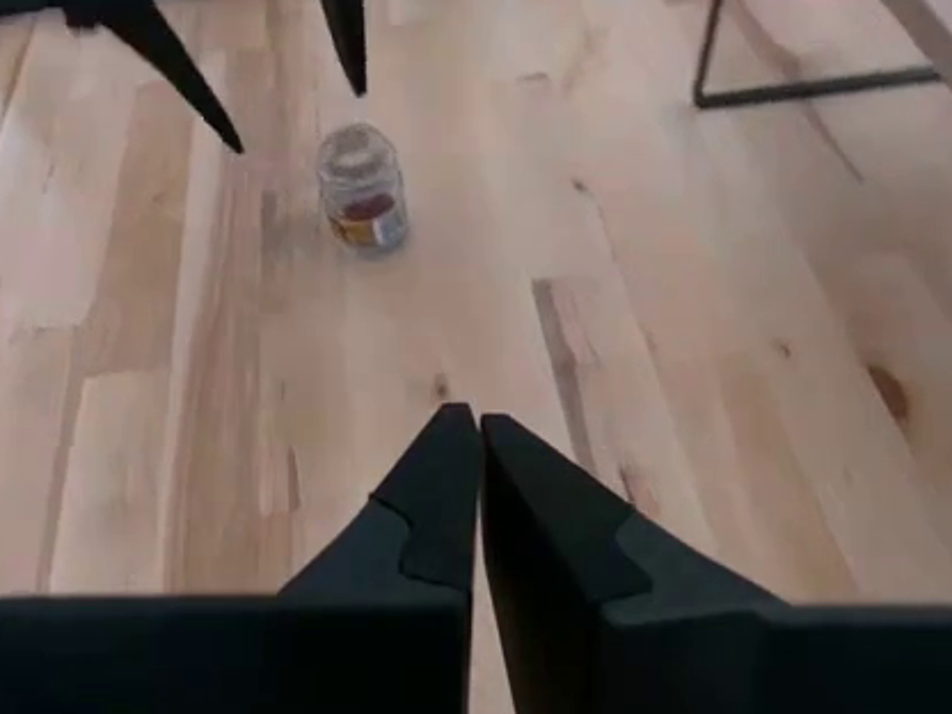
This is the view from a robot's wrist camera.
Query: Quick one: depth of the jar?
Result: 13.7 inches.
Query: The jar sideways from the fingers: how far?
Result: Left by 1.3 inches.
